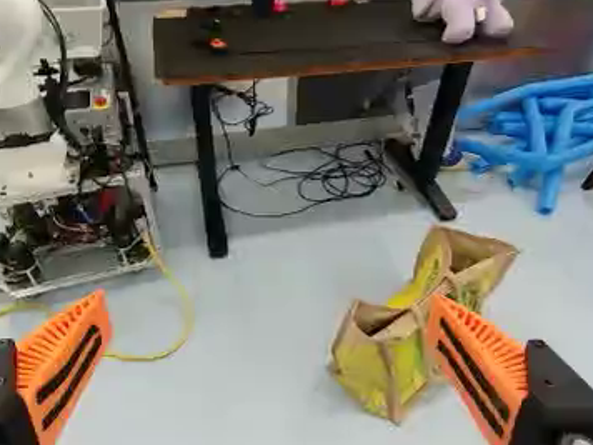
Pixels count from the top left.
Prompt: How much distance separates the camera from the spot at 555,184?
Response: 1.63 m

Prompt: Work out how far the counter at 305,52 is from the camera's viewpoint.
Response: 1.04 m

Prompt: Estimate the distance that separates the counter at 305,52 and the spot at 119,99.
Response: 0.56 m

Prompt: Please tell me the depth of the spot at 119,99 as seen from the camera.
Response: 1.14 m

Prompt: Can you tell how far the spot at 442,60 is from the camera?
Response: 1.08 m

Prompt: how far is it the spot at 533,15 to the spot at 442,60
Response: 1.03 m

Prompt: Which object, the spot at 312,94 or the spot at 342,310, has more distance to the camera?
Response: the spot at 312,94

